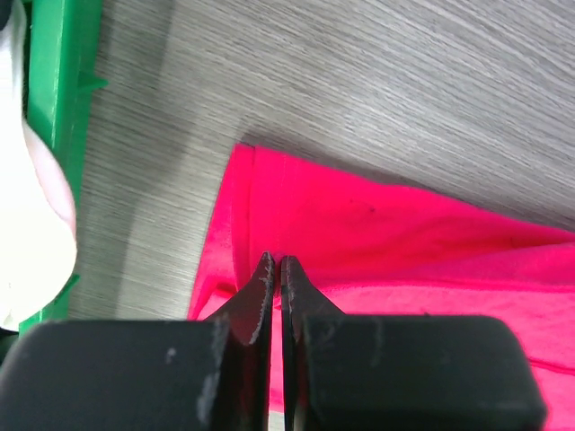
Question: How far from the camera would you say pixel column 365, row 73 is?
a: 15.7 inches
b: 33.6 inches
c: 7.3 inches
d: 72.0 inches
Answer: c

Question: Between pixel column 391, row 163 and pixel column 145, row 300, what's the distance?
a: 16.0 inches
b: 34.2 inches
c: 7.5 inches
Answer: c

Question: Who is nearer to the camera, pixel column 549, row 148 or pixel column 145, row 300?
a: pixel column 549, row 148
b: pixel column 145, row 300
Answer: a

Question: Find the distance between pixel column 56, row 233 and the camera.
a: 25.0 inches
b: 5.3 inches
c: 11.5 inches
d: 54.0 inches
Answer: b

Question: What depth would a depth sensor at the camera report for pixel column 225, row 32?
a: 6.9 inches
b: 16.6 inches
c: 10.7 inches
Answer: a

